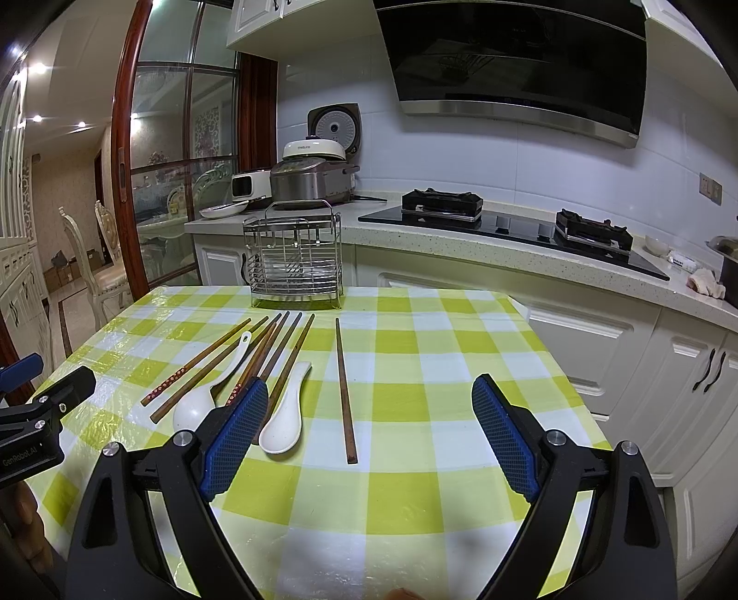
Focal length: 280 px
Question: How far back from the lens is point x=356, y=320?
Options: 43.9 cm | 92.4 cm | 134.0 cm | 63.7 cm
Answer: 43.9 cm

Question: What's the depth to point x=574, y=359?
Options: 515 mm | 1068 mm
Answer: 515 mm

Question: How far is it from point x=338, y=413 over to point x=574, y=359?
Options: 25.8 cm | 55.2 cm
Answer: 55.2 cm

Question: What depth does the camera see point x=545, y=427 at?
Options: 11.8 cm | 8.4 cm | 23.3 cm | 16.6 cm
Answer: 23.3 cm

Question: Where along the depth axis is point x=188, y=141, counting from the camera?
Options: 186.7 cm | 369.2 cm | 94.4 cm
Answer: 94.4 cm

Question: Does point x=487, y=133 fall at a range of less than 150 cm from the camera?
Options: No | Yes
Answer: Yes

